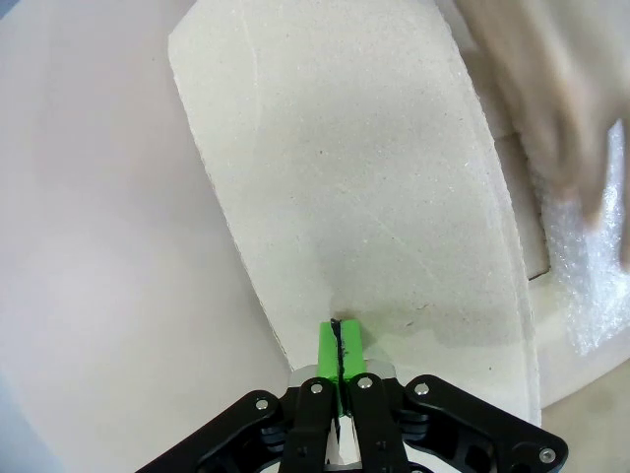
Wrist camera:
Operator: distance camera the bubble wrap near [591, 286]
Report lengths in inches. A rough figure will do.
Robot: 8
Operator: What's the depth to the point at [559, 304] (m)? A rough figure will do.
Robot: 0.21
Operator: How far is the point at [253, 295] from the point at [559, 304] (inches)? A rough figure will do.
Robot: 8
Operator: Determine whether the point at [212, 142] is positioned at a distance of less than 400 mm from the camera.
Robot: Yes
